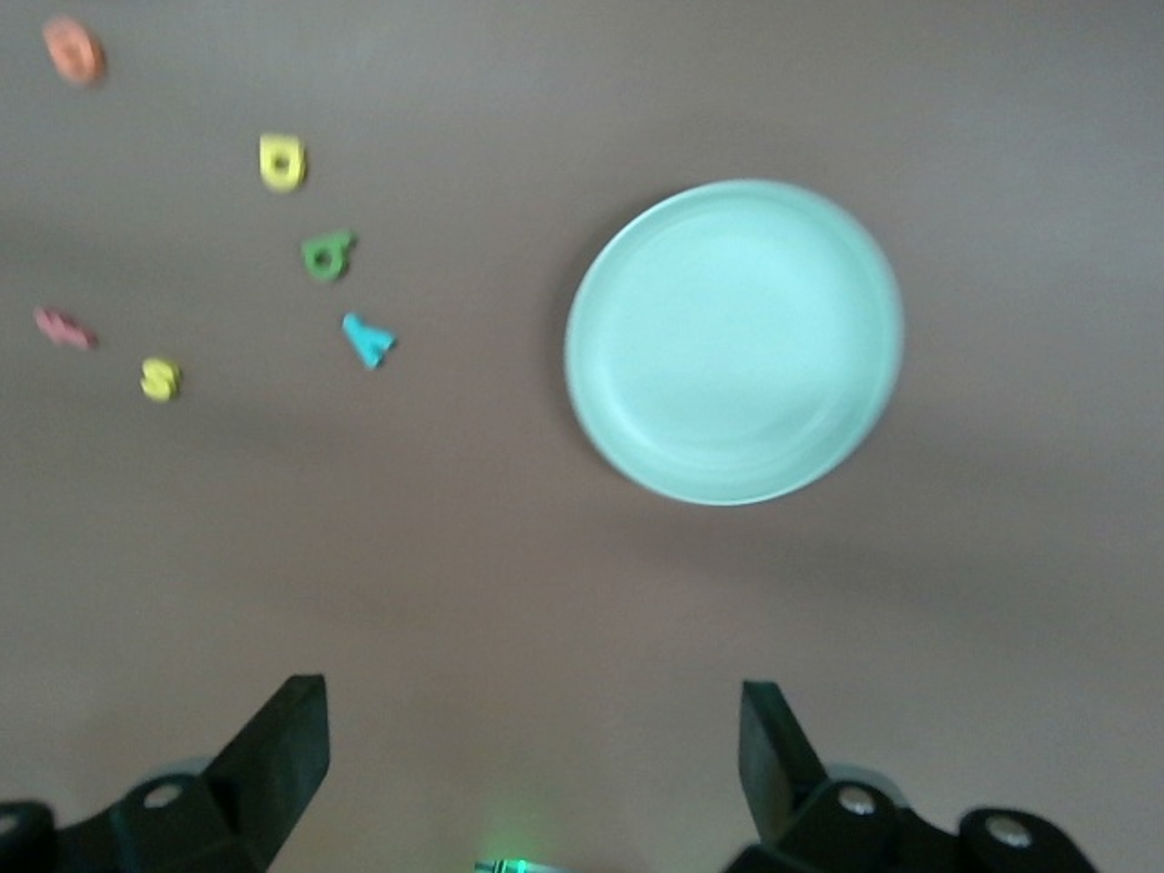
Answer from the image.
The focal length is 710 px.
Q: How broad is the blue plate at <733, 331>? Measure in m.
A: About 0.200 m
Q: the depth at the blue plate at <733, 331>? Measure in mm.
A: About 439 mm
